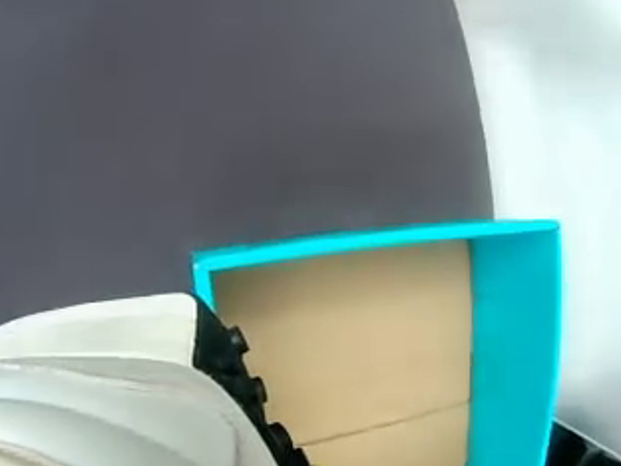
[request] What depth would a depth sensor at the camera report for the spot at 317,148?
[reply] 40.4 cm
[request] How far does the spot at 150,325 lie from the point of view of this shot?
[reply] 10.8 cm
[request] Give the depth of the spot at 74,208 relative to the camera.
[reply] 34.0 cm
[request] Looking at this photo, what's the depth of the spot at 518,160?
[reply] 63.1 cm
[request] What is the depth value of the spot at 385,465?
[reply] 42.6 cm
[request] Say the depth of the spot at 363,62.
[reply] 41.8 cm
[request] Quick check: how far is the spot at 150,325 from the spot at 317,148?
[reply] 32.0 cm
